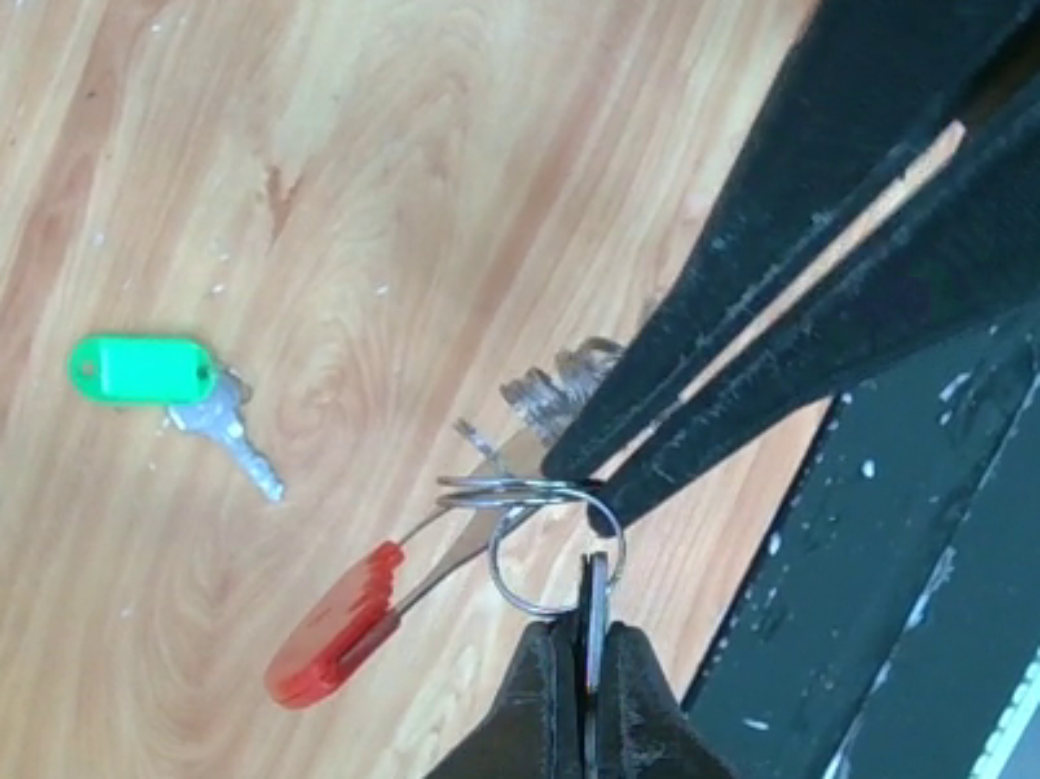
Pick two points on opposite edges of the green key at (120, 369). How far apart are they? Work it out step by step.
Real size ≈ 4.7 cm
Edges: (70, 368), (215, 373)
Apparent size = √((215 - 70)² + (373 - 368)²) = 145 px
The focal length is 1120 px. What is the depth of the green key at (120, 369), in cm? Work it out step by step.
Distance = focal length × real size / apparent size = 1120 × 4.7 / 145 = 36.3 cm
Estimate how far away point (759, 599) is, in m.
0.420
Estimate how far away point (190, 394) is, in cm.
37.2
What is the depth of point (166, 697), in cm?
40.2
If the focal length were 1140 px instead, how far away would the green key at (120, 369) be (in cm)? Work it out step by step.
Distance = focal length × real size / apparent size = 1140 × 4.7 / 145 = 37.0 cm
